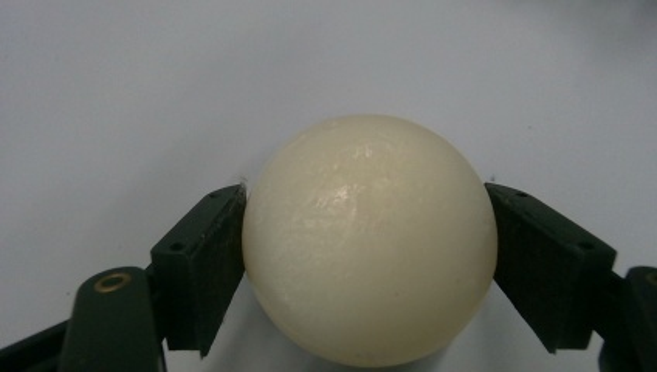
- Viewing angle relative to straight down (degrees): 21
